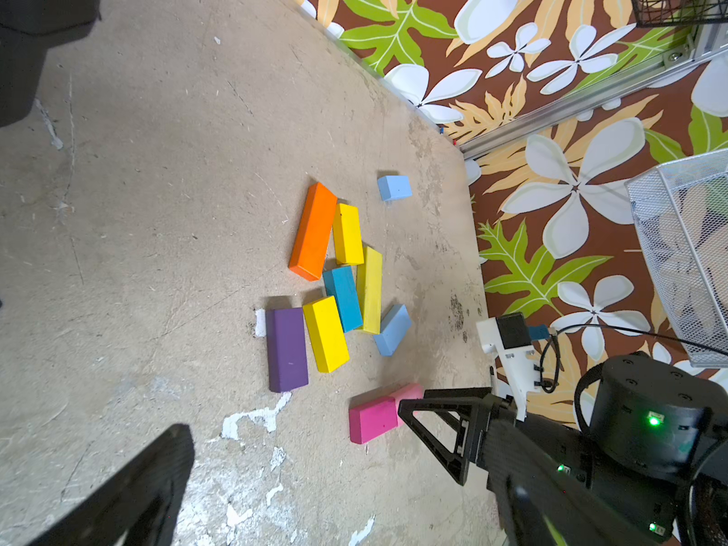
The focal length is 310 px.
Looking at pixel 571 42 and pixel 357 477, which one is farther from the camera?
pixel 571 42

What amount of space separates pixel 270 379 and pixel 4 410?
143 mm

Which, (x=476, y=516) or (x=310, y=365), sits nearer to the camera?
(x=310, y=365)

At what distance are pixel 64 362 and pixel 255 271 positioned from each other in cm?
12.5

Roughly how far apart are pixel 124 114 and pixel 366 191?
255 mm

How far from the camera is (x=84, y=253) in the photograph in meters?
0.16

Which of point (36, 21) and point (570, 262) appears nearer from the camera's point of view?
point (36, 21)

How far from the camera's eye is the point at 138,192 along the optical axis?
0.615 ft

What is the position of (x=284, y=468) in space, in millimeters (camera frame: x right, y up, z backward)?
(-64, -145, -240)

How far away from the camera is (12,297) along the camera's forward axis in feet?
0.45

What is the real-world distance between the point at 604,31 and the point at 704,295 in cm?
39.7

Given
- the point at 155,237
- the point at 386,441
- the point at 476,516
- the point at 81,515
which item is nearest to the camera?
the point at 81,515

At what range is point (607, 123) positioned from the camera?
62.1cm

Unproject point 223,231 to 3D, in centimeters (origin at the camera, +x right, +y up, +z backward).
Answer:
(-10.9, 3.0, -22.9)

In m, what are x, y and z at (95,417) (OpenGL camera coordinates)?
(-0.145, -0.073, -0.156)

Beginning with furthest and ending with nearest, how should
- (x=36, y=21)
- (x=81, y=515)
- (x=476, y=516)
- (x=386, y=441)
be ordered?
1. (x=476, y=516)
2. (x=386, y=441)
3. (x=36, y=21)
4. (x=81, y=515)

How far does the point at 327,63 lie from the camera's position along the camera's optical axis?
14.44 inches

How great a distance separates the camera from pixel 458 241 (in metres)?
0.60

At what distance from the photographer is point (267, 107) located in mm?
283

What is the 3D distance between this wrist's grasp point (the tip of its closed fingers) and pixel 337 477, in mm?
224

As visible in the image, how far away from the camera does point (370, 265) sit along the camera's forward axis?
347 mm

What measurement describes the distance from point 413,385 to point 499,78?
20.61 inches

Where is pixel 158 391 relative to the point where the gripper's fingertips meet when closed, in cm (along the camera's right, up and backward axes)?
(-12.1, -1.9, -8.5)

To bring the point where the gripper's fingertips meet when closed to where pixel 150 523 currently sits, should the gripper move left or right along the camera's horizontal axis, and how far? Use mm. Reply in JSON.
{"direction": "left", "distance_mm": 50}

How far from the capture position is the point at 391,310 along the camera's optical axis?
384 mm

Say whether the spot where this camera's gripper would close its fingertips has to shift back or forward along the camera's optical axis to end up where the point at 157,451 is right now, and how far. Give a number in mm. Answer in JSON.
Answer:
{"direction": "back", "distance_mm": 18}

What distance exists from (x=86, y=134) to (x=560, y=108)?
780 millimetres
